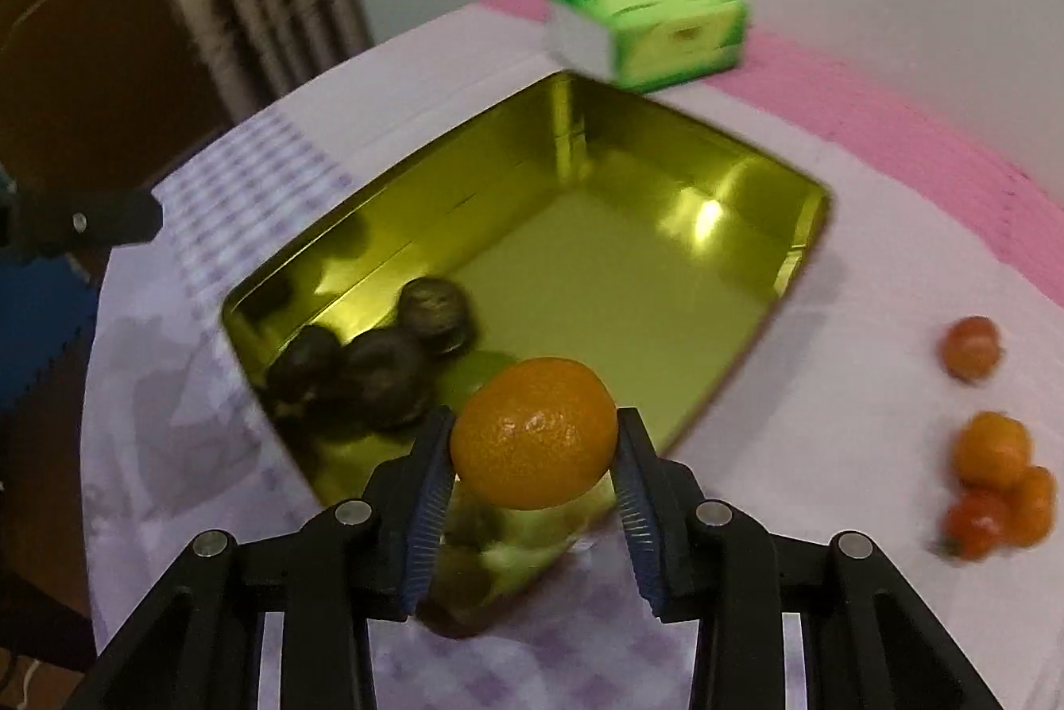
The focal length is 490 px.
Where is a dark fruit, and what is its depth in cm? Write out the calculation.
Pixel: (384, 362)
Endpoints: (376, 328), (399, 425)
Size in the image = sqrt((399 - 376)**2 + (425 - 328)**2) = 100 px
Physical size ~ 4.0 cm
Depth = focal length * physical size / size in the image = 490 * 4.0 / 100 = 19.6 cm
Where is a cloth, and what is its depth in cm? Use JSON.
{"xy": [830, 434], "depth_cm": 17.4}
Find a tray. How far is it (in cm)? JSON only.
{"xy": [605, 230], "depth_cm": 25.4}
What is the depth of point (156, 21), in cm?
71.8
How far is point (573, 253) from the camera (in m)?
0.247
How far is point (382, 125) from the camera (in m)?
0.348
